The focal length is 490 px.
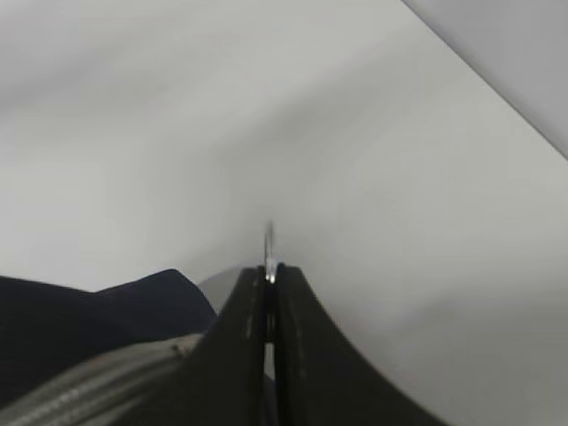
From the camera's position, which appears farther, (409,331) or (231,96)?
(231,96)

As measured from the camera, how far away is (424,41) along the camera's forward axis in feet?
1.13

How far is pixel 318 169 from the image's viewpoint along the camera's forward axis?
0.32 metres

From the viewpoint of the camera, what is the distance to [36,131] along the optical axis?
0.38 m

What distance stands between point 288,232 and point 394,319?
80mm

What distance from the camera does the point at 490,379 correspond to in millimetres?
251

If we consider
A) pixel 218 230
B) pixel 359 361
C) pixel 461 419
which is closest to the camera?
pixel 359 361

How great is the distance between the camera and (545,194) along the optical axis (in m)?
0.28

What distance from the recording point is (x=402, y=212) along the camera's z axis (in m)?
0.30

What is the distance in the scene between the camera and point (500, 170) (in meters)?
0.29

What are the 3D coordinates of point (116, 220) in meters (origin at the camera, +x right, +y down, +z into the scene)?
(-0.113, 0.005, 0.333)

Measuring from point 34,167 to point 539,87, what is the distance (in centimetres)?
34.3

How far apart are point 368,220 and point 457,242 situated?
51 millimetres

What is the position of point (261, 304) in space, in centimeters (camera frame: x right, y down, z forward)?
(-0.4, 1.8, 9.9)

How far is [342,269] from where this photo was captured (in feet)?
0.94

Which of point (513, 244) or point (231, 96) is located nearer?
point (513, 244)

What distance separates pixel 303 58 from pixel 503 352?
0.23 metres

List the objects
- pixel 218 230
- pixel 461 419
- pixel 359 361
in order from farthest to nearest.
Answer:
1. pixel 218 230
2. pixel 461 419
3. pixel 359 361

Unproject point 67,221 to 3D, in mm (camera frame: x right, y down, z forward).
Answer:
(-149, 6, 340)

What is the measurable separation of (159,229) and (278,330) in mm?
240

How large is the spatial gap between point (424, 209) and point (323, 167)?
6.8cm

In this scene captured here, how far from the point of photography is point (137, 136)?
1.177 ft
